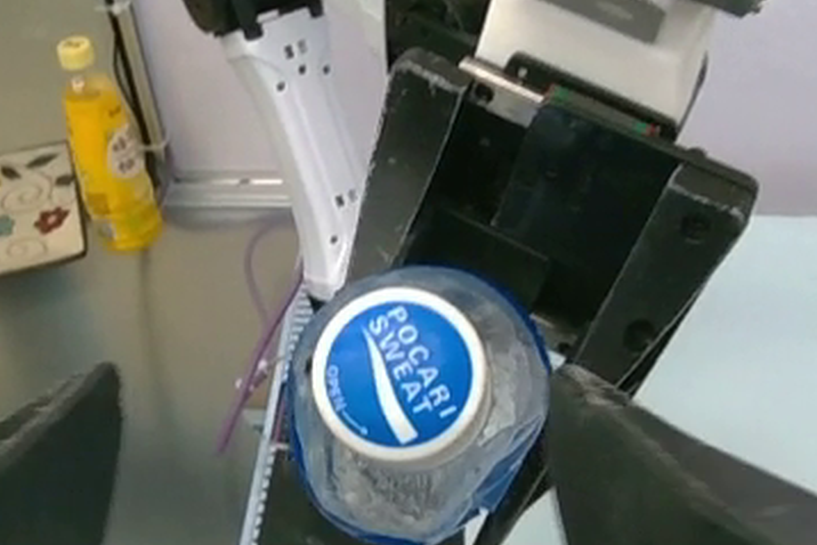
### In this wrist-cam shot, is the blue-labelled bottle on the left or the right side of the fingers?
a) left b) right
b

